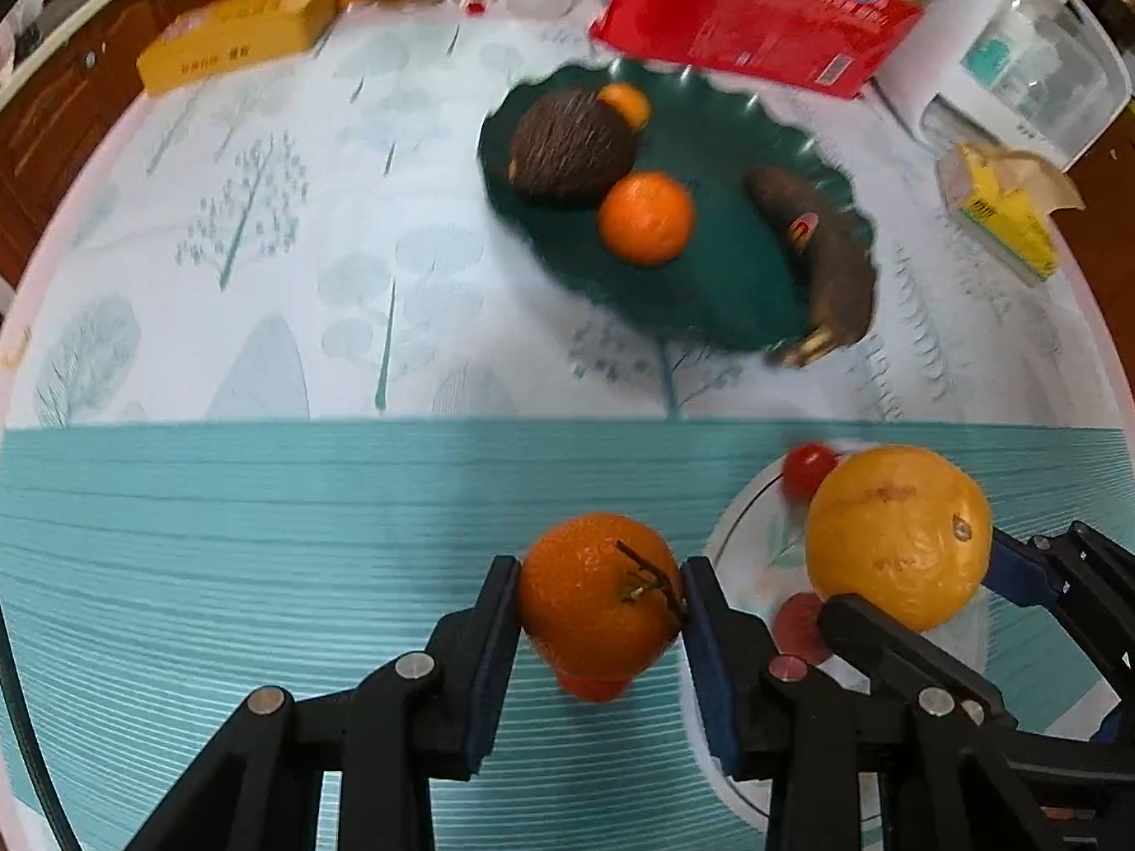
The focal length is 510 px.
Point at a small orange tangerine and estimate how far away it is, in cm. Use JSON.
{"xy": [601, 595], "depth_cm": 10.3}
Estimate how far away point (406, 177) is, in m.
0.244
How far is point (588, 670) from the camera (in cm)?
10.7
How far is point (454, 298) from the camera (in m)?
0.224
